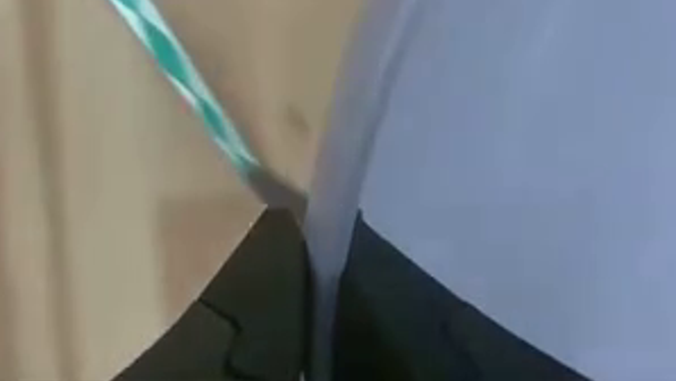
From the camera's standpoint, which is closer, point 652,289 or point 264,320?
point 264,320

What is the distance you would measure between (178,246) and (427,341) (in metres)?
0.21

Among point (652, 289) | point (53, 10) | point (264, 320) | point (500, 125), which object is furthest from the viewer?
point (53, 10)

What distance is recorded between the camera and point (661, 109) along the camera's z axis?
131 mm

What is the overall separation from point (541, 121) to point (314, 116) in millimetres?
152

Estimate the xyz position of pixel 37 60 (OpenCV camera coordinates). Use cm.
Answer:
(-11.1, -4.8, 25.7)

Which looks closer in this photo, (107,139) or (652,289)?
(652,289)

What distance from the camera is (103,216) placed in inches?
10.61

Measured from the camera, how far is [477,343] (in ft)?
0.23

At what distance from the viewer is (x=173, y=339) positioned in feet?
0.22

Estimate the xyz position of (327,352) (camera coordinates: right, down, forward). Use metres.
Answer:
(-0.002, 0.019, 0.090)

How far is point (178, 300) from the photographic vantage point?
0.28m

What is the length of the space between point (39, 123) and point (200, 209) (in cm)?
6.8

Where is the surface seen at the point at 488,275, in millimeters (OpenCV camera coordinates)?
(24, 13, 126)

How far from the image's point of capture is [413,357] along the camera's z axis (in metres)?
0.07

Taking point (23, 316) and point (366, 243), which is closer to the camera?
point (366, 243)

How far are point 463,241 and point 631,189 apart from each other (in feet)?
0.11

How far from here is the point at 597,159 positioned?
129 millimetres

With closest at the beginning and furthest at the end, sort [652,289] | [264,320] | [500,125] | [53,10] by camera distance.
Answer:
[264,320]
[500,125]
[652,289]
[53,10]

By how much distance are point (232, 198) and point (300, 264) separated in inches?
7.37

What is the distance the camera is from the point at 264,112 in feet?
0.87

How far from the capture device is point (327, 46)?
26.2 centimetres

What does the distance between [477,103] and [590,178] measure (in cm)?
2.8
